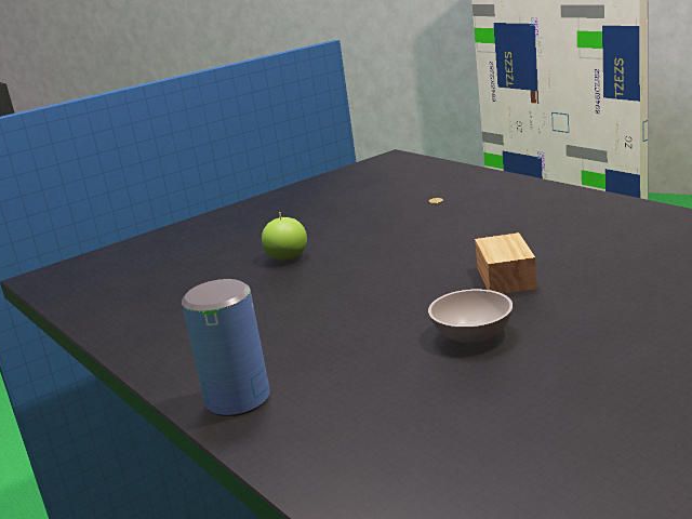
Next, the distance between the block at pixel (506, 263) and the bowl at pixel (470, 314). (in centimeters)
about 8.8 centimetres

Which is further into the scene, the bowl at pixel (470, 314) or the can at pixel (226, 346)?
the bowl

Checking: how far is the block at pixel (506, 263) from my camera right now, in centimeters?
about 100.0 centimetres

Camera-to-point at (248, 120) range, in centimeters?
about 165.2 centimetres

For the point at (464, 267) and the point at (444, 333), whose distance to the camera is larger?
the point at (464, 267)

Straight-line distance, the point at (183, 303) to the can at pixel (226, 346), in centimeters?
about 5.8 centimetres

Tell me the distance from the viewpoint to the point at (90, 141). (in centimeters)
about 147.9 centimetres

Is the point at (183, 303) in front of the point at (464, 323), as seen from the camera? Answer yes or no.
yes

